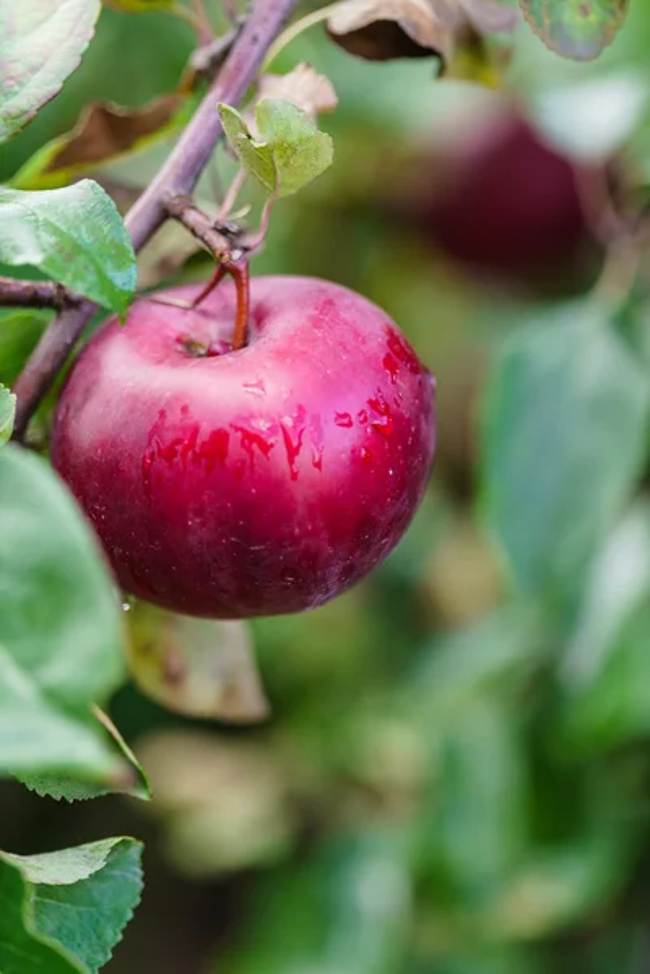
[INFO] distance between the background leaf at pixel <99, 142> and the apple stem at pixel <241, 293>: 4 in
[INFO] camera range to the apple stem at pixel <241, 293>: 17 in
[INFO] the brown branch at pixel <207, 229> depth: 17 in
